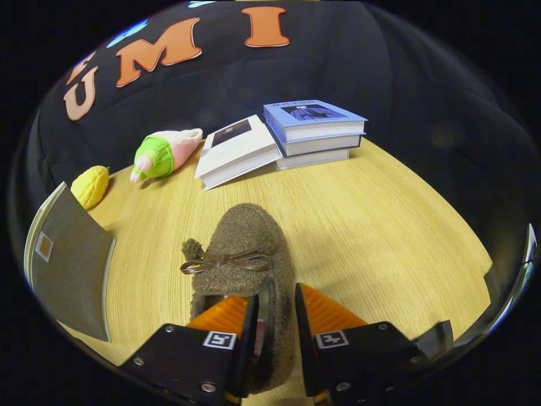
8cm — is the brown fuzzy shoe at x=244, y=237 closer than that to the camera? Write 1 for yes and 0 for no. 0
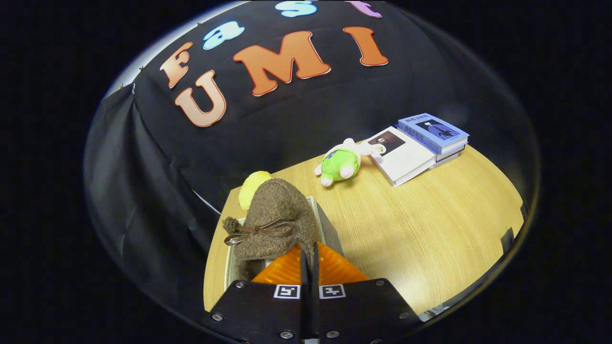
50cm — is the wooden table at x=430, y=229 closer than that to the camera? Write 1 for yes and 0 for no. 1
